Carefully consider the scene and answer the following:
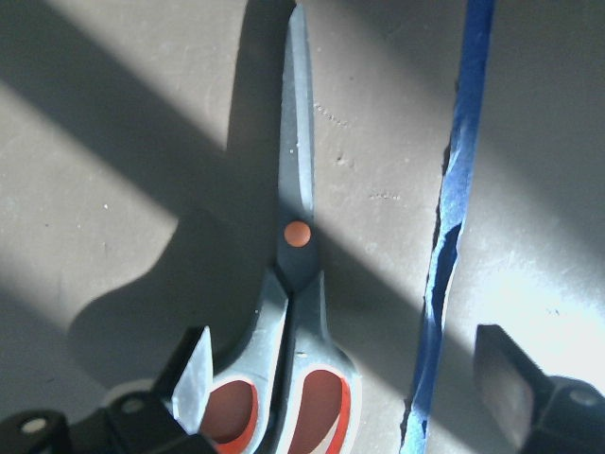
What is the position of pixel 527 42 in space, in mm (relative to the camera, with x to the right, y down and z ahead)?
(78, -66, 159)

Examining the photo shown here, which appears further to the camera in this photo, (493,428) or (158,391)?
(493,428)

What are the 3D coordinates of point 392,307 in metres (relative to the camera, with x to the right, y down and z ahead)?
(0.034, 0.034, 0.181)

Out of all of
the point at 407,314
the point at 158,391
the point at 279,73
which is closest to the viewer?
the point at 158,391

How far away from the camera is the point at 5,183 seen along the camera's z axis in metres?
0.17

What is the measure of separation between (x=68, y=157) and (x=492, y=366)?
161 mm

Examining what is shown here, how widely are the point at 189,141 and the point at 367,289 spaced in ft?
0.30

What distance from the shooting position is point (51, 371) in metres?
0.18

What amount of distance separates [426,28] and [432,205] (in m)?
0.06

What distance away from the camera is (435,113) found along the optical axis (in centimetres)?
16.4

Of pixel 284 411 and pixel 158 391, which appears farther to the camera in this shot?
pixel 284 411

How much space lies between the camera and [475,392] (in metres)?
0.19

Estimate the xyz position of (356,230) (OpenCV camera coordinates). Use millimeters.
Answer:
(18, 2, 174)

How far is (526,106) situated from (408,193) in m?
0.05

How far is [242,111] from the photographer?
162 millimetres

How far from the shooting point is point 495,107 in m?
0.16

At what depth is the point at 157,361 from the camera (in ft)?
0.60

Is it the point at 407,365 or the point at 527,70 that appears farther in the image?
the point at 407,365

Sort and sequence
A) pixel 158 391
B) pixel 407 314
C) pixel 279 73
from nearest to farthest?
pixel 158 391
pixel 279 73
pixel 407 314

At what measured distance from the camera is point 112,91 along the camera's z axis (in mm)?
159

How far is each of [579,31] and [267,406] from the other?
18.3cm

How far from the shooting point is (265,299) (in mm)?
170

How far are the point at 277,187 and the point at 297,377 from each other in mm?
75
